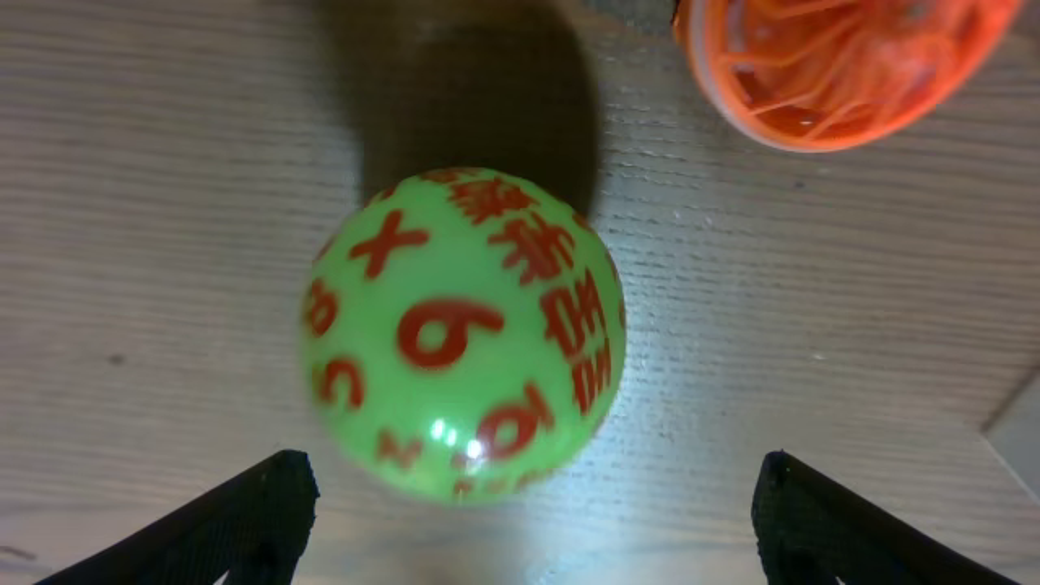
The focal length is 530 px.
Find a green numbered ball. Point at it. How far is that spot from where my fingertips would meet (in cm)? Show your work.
Where the fingertips would meet: pixel (518, 480), depth ≈ 9.5 cm
Green numbered ball: pixel (463, 303), depth ≈ 7.8 cm
Ahead = object depth - fingertip depth = 7.8 - 9.5 = -1.7 cm
Right of the fingertips ≈ -0.8 cm
Down from the fingertips ≈ -3.2 cm
Straight-line distance = √(ahead² + right² + down²) = √((-1.7)² + (-0.8)² + (-3.2)²) = 3.7 cm
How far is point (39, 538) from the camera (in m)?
0.22
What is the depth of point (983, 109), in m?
0.11
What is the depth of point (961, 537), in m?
0.21
